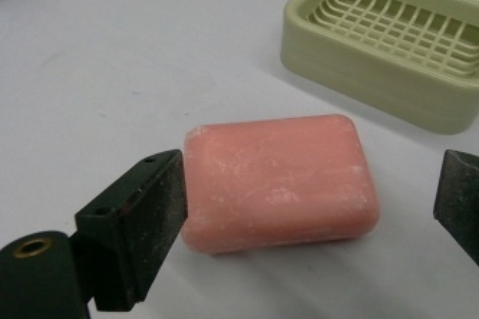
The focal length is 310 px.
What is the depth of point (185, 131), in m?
0.171
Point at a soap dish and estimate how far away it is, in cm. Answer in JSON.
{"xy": [405, 43], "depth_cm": 18.7}
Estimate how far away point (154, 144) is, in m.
0.166
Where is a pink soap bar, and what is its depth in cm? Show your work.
Position in the image: (280, 187)
Edges: (270, 121), (282, 244)
Size in pixels = √((282 − 270)² + (244 − 121)²) = 124 px
Actual size ≈ 5.2 cm
Distance = focal length × actual size ÷ size in pixels = 310 × 5.2 ÷ 124 = 13.0 cm
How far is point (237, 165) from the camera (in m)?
0.124
